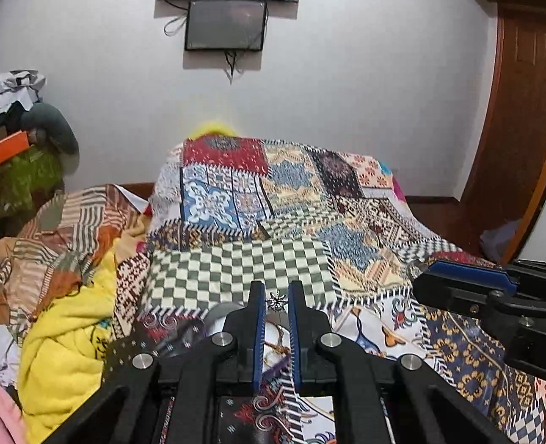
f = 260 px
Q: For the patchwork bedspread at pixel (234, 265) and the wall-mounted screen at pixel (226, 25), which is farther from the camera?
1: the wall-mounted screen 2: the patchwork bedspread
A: 1: the wall-mounted screen
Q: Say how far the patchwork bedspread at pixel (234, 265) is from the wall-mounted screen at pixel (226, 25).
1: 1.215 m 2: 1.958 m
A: 1: 1.215 m
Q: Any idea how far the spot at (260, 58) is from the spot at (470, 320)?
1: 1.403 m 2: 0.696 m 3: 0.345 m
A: 1: 1.403 m
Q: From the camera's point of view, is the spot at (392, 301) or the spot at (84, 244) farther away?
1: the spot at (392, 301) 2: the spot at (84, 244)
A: 2: the spot at (84, 244)
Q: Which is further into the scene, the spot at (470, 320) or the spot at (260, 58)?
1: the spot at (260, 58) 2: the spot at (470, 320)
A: 1: the spot at (260, 58)
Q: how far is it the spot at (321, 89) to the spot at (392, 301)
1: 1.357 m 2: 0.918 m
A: 1: 1.357 m
